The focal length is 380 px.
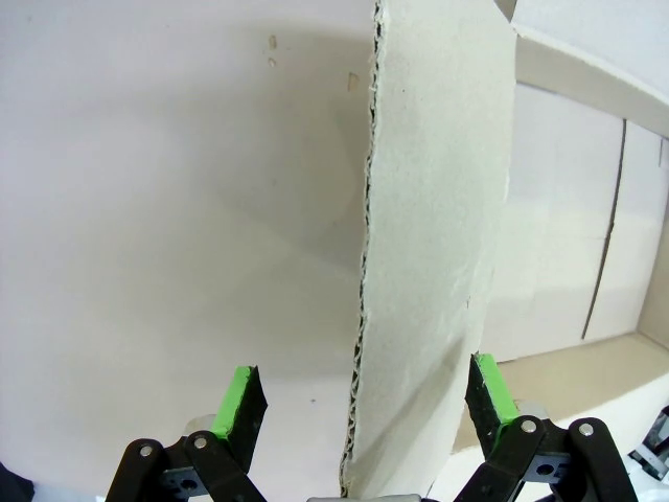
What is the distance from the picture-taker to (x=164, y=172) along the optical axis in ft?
0.752

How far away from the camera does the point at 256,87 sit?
0.776ft

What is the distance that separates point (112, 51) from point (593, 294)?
44.9 cm

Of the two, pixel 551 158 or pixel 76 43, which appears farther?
pixel 551 158

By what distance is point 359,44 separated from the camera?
0.820ft

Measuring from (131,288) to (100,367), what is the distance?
7.0 centimetres

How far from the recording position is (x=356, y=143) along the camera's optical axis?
268mm

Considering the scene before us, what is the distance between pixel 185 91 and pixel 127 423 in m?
0.254

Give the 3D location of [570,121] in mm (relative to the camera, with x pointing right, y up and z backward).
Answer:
(202, 114, -254)

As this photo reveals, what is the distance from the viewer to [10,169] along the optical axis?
188 mm

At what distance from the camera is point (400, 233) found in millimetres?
110

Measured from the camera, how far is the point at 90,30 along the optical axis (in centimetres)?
18.5

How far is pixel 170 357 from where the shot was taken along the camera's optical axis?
0.259 meters

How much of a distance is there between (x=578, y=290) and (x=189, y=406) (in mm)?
355

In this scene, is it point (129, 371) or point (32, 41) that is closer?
point (32, 41)

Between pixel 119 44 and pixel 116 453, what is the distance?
315 millimetres

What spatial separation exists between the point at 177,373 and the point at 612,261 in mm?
406

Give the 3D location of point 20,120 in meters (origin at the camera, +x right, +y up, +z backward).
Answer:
(-0.205, 0.093, -0.182)

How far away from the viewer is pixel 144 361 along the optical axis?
0.831 feet

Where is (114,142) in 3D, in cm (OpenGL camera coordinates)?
(-13.7, 7.6, -21.2)
